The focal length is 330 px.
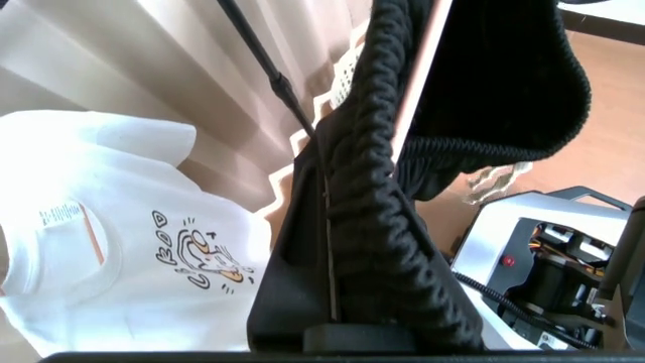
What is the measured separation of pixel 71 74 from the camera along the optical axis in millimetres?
508

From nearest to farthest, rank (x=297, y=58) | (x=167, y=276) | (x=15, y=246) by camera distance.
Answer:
(x=15, y=246), (x=167, y=276), (x=297, y=58)

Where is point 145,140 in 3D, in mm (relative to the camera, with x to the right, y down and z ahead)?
(-313, -69, 578)

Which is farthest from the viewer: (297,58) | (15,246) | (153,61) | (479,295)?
(297,58)

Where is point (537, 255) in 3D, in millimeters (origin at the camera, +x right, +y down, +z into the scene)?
(625, 221, 923)

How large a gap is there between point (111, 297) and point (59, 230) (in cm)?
9.4

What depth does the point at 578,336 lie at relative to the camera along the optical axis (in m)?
0.85

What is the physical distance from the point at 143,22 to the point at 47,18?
0.13 m

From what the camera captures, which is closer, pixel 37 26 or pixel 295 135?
pixel 37 26

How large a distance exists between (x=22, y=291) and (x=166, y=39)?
497 millimetres

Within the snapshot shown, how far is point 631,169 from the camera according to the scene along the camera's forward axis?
3.478ft

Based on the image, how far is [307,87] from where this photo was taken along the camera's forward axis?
1.32 metres

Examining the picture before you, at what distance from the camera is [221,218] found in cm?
76.4

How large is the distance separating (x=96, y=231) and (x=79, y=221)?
0.99 inches

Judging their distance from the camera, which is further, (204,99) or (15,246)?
(204,99)

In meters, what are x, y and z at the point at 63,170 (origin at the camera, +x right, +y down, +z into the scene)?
(-0.323, -0.010, 0.403)

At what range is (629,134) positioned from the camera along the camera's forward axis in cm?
109.9

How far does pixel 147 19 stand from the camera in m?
0.56

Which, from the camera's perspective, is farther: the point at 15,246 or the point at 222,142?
the point at 222,142

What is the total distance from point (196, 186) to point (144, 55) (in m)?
0.28

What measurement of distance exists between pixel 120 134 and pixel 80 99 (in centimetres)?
8.1

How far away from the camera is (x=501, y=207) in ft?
3.07

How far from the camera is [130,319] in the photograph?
352 millimetres
